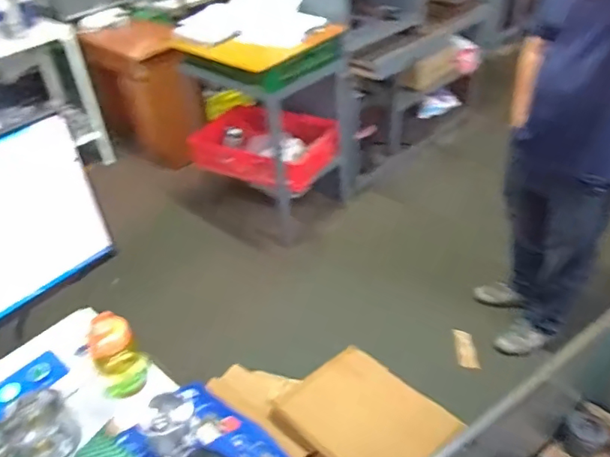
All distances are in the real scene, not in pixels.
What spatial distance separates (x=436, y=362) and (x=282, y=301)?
750 mm

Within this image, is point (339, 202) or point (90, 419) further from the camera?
point (339, 202)

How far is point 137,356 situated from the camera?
96.9cm

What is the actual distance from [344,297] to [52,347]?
1.56 meters

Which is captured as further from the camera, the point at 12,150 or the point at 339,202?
the point at 339,202

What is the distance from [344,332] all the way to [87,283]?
1203mm

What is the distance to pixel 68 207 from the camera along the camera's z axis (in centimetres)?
83.7

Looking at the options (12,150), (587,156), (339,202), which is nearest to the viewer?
(12,150)

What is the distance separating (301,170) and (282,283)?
21.41 inches

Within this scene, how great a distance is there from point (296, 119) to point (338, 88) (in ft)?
0.78

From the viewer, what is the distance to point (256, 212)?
250.8cm

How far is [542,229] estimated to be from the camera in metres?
1.68

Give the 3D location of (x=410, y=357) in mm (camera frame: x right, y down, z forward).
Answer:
(482, 596, 2309)

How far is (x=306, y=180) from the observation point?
8.187 feet

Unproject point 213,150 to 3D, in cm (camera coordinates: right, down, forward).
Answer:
(-44.9, -37.3, 248.8)

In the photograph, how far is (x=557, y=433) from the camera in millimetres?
1311

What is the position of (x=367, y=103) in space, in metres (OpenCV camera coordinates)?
(0.313, -0.631, 2.659)

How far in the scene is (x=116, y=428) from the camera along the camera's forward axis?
0.90 m

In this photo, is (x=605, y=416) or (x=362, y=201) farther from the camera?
(x=362, y=201)

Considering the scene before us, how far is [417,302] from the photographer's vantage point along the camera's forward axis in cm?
234.4

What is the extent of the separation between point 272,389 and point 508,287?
1060mm

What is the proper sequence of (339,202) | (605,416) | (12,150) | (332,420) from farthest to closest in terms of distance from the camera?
1. (339,202)
2. (332,420)
3. (605,416)
4. (12,150)

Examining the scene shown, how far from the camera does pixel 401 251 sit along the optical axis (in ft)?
7.83
